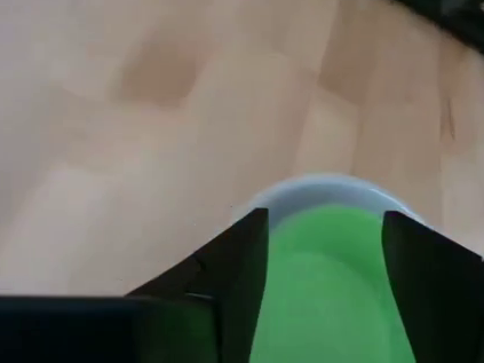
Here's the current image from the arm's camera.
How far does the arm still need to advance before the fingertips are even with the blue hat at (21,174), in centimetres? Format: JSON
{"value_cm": null}

